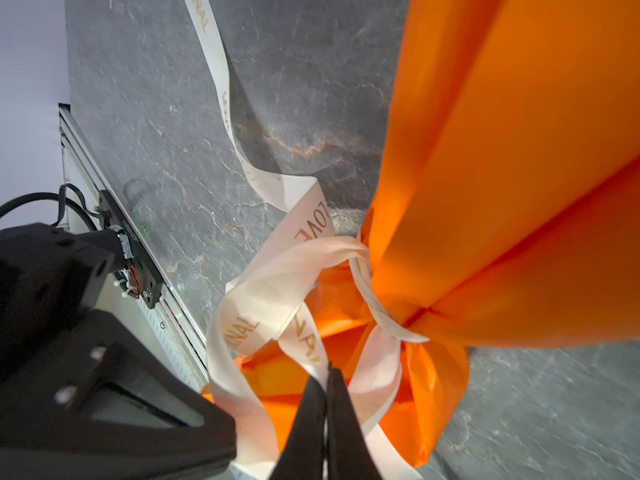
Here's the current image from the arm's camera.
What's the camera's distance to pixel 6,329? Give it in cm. 8.5 cm
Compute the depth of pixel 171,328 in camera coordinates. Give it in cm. 39.8 cm
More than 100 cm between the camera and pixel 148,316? no
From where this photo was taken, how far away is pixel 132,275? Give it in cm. 42.2 cm
